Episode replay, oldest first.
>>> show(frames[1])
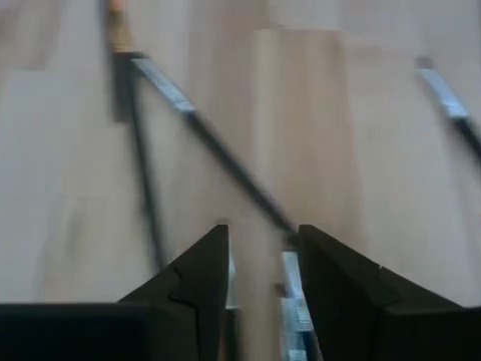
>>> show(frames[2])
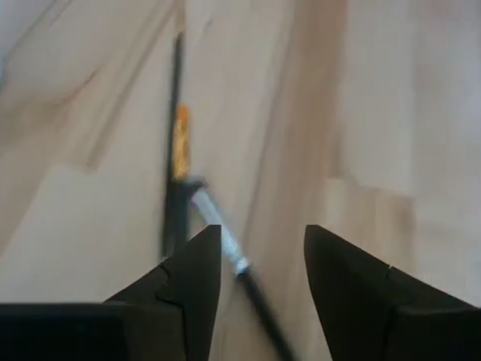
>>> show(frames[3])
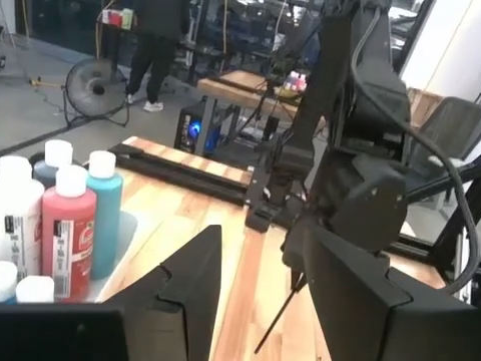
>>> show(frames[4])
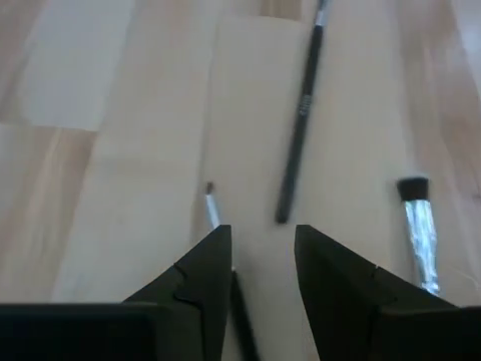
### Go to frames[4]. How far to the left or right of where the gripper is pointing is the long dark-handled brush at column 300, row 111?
right: 0.7 inches

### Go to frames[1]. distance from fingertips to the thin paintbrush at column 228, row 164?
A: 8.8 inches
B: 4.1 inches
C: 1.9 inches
C

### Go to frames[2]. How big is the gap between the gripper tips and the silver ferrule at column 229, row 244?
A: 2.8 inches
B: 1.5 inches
B

